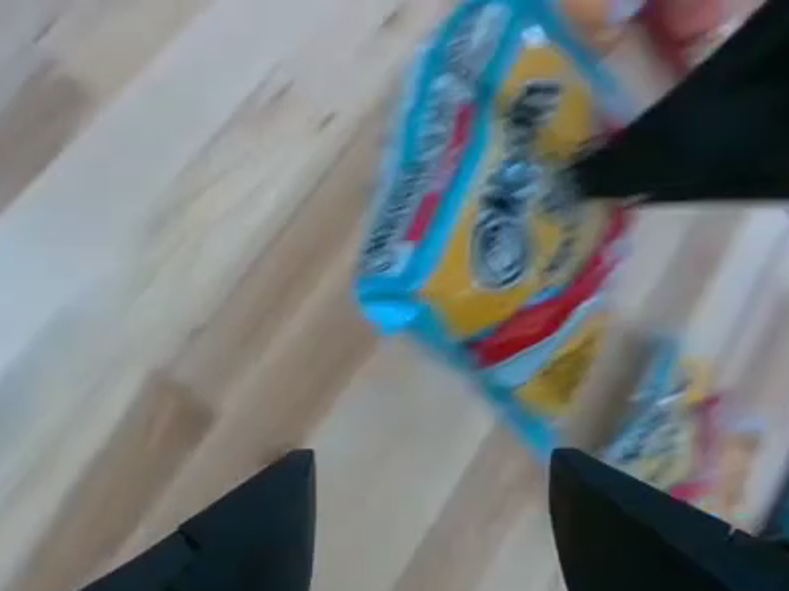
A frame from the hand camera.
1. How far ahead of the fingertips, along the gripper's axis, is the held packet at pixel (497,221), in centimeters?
approximately 11.1 cm
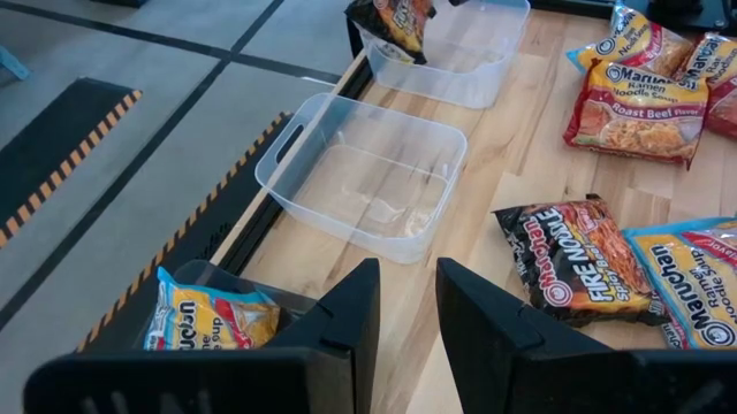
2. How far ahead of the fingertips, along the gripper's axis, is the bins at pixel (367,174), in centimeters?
approximately 37.0 cm
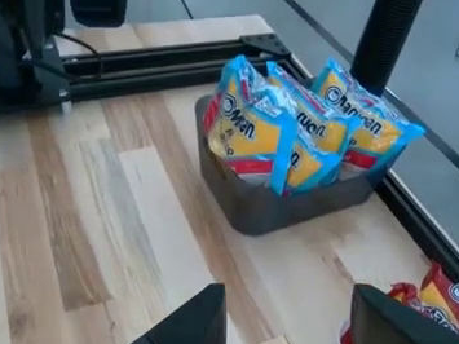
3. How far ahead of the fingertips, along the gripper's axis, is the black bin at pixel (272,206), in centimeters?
approximately 28.3 cm
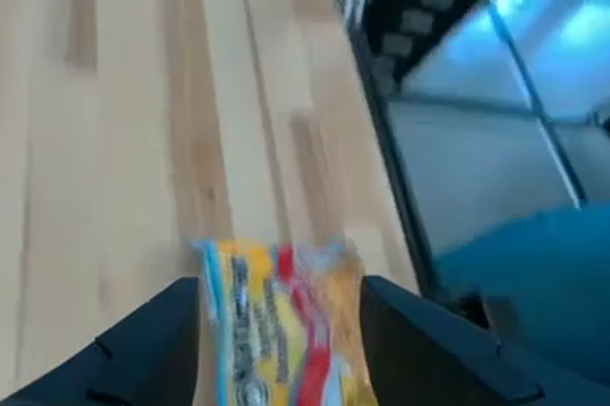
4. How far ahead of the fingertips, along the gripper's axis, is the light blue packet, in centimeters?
approximately 15.8 cm
